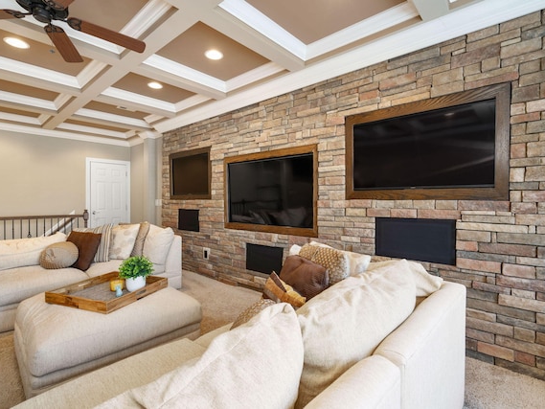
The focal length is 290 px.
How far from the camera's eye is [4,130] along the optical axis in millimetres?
5002

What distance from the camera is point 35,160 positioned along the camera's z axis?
5.36 meters

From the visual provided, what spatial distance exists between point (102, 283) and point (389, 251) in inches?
103

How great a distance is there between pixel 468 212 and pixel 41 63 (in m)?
4.50

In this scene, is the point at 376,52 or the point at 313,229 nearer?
the point at 376,52

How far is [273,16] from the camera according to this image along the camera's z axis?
2.38 m

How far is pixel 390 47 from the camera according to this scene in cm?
256

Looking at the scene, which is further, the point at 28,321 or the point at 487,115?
the point at 487,115

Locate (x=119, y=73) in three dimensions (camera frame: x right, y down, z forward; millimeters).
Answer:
(-1669, -1427, 3041)

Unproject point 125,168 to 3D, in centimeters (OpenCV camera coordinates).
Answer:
(-345, -86, 658)

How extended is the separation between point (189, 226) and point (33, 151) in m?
3.52

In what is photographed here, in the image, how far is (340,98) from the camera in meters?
2.96

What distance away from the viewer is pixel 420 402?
3.13 feet

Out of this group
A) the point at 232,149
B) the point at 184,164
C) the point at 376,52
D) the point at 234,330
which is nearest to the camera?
the point at 234,330

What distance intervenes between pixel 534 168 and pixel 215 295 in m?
3.29

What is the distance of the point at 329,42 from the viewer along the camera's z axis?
2.75 m

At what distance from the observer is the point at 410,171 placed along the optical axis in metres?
2.57

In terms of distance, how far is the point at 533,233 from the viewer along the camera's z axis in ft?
6.71

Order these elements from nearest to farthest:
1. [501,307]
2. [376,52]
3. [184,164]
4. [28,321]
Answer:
[28,321], [501,307], [376,52], [184,164]

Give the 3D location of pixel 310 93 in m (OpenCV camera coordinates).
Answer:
(0.42, -1.24, 3.19)

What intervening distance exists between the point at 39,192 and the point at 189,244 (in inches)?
131

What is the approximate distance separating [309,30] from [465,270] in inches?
95.4

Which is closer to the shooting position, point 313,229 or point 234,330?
point 234,330
